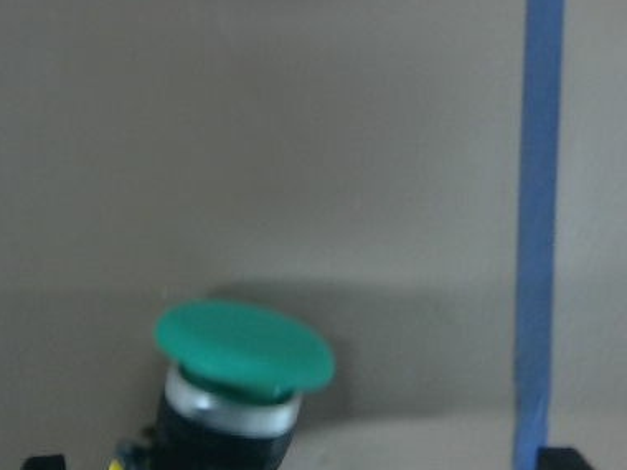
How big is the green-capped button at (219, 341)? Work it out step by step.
True size ≈ 4.4 cm
Opposite edges: (158, 322), (331, 377)
Size in pixels = √((331 − 158)² + (377 − 322)²) = 182 px
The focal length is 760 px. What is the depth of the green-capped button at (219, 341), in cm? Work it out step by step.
Depth = focal length × true size / size in pixels = 760 × 4.4 / 182 = 18.4 cm
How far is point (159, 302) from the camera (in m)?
0.186
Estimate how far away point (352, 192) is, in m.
0.190
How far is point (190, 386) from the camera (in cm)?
17.5
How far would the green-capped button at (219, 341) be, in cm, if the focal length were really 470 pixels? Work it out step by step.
Depth = focal length × true size / size in pixels = 470 × 4.4 / 182 = 11.4 cm
